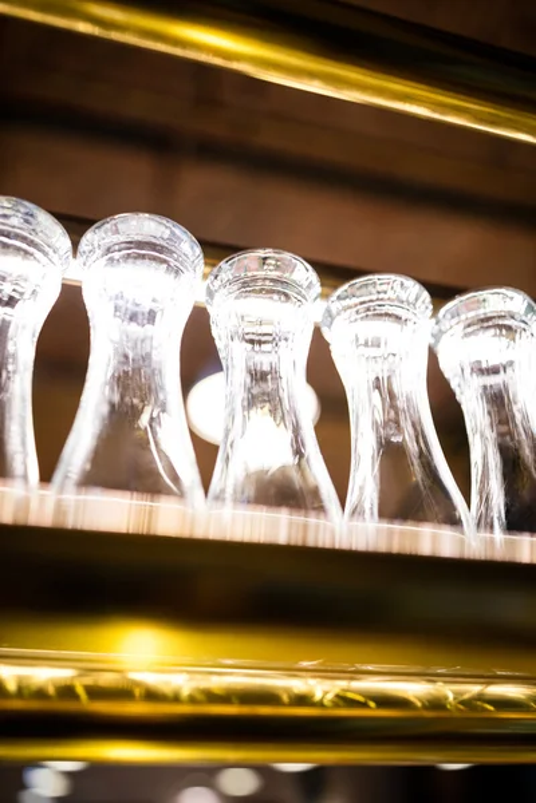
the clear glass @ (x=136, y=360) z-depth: 68.0 centimeters
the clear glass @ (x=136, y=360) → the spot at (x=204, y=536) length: 16.4 centimeters
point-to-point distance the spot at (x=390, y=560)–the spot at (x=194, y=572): 8.3 centimeters
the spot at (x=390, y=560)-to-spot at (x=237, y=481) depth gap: 8.6 centimeters
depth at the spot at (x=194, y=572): 54.3 centimeters
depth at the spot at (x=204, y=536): 54.0 centimeters
